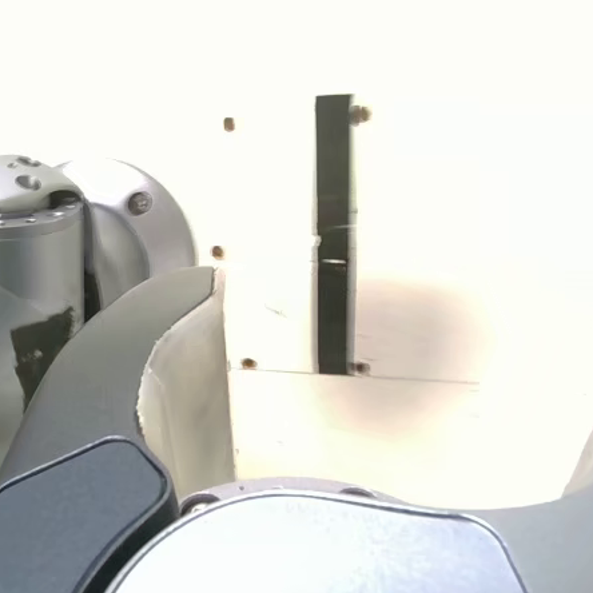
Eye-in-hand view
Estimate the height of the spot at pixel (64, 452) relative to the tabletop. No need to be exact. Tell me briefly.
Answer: It's 22 cm up.
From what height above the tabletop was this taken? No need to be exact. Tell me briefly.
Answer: It's 27 cm up.
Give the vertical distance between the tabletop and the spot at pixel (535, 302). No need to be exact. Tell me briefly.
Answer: Its height is 0 cm.
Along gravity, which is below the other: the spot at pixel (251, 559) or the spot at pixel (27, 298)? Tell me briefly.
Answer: It's the spot at pixel (27, 298).
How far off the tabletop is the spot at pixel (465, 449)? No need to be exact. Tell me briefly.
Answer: Its height is 0 cm.
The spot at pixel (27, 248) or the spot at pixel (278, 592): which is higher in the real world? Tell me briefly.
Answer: The spot at pixel (278, 592) is higher.
